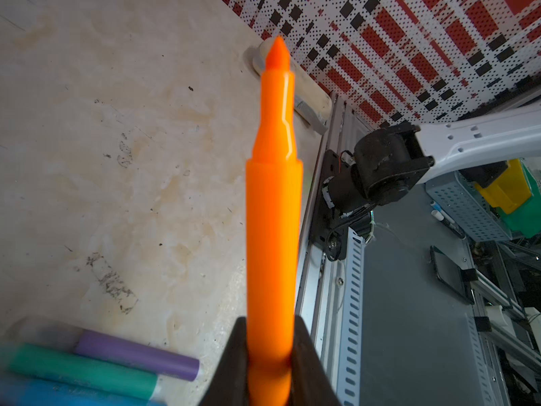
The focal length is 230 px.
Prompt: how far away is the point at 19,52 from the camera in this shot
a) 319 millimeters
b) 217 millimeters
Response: b

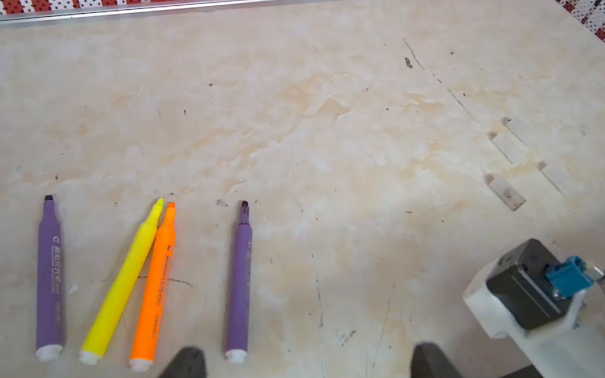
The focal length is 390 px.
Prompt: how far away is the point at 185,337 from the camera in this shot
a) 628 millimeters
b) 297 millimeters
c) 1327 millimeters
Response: b

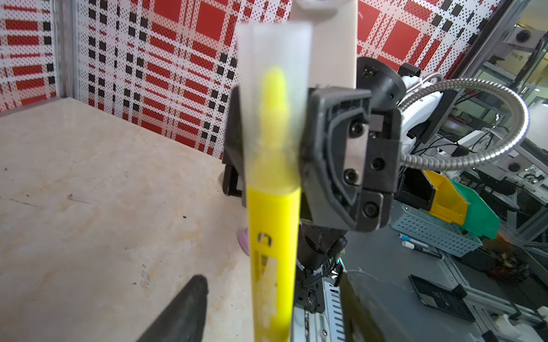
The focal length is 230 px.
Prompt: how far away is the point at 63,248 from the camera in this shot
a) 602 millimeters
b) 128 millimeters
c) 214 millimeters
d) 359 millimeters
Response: d

